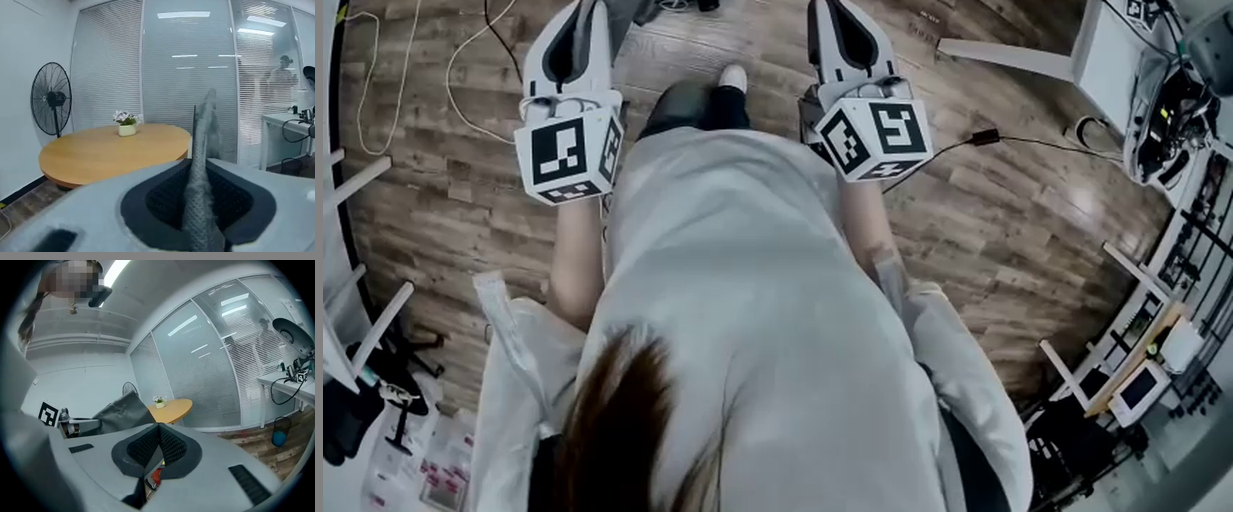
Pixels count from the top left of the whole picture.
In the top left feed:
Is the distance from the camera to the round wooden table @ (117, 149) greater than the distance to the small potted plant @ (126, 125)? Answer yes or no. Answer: no
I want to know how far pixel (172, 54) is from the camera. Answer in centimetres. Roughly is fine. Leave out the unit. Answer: 119
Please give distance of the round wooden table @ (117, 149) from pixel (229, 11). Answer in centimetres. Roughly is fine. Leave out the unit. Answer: 181
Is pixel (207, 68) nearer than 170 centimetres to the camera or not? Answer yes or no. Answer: yes
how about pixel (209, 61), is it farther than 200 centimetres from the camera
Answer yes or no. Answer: no
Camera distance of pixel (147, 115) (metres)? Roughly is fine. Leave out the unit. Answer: 1.42
